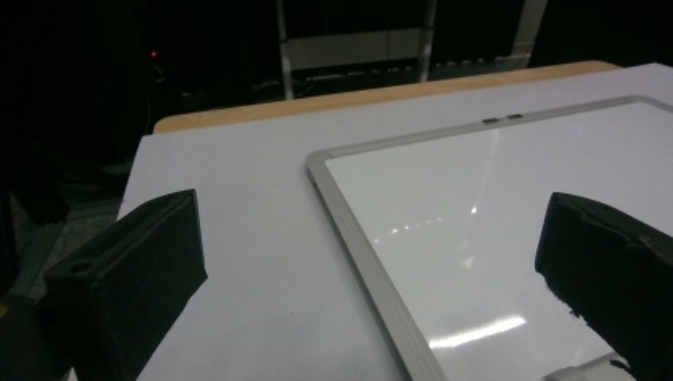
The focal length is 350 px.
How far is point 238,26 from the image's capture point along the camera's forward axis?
157.5cm

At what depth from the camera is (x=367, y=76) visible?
6.412ft

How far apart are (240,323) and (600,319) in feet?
0.614

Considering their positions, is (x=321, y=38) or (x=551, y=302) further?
(x=321, y=38)

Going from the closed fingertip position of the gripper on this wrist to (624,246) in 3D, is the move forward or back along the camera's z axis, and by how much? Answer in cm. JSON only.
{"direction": "back", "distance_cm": 4.5}

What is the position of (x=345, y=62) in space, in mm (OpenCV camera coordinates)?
(43, -654, 1755)

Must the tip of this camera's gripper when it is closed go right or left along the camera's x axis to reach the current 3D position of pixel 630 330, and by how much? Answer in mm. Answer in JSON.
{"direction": "right", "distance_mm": 49}

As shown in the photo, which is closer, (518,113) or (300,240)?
(300,240)

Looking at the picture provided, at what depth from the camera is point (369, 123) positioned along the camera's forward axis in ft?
1.371

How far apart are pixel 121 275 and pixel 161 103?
1.501 metres

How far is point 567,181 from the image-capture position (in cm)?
30.0

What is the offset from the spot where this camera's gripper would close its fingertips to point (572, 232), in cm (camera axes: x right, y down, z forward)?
(4.6, 0.2, -3.3)

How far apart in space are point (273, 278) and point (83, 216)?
1330 mm

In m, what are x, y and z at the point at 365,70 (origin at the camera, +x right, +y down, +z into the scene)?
(0.164, -0.676, 1.935)

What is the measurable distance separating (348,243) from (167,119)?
0.375 m

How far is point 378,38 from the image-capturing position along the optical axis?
1.714 metres

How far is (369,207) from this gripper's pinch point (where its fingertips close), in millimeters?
167

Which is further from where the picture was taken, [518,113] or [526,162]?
[518,113]

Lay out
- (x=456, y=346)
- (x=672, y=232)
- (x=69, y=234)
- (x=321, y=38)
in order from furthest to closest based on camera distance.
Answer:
1. (x=321, y=38)
2. (x=69, y=234)
3. (x=672, y=232)
4. (x=456, y=346)

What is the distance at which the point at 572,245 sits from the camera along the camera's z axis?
0.081m

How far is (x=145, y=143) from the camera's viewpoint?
391 millimetres

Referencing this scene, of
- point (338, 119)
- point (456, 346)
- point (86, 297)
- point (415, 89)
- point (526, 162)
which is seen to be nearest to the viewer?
point (86, 297)

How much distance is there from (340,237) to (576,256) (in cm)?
19.6

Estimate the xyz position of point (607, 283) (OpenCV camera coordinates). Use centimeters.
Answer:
(5.7, 2.0, 7.2)

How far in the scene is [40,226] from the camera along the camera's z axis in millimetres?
1196

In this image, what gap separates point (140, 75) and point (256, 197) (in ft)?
3.501

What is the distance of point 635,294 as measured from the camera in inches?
2.62
